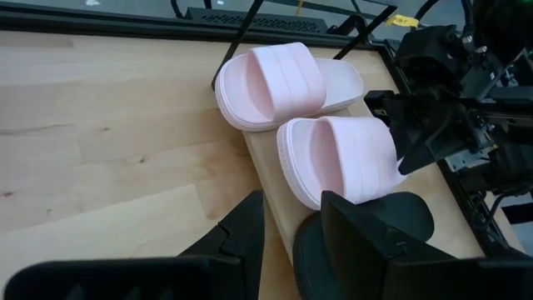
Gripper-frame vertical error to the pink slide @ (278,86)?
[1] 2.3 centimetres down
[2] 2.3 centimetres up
2
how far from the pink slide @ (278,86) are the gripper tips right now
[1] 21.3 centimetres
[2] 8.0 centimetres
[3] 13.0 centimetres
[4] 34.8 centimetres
1
